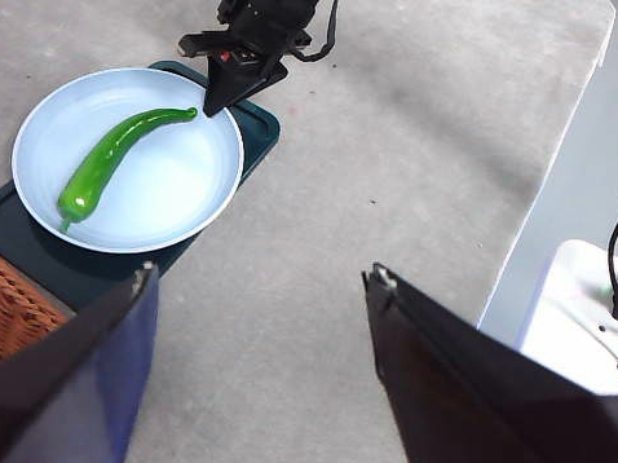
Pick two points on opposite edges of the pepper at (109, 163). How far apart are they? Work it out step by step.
Actual span ≈ 14.2 cm
Edge pixels: (59, 210), (167, 109)
Apparent span = √((167 − 59)² + (210 − 109)²) = 148 px
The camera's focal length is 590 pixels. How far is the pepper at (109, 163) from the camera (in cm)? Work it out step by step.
Depth = focal length × actual span ÷ apparent span = 590 × 14.2 ÷ 148 = 56.6 cm
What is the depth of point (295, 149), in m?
0.583
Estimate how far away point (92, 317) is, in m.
0.103
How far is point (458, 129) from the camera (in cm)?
61.9
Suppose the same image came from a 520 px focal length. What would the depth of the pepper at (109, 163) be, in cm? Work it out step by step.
Depth = focal length × actual span ÷ apparent span = 520 × 14.2 ÷ 148 = 49.9 cm
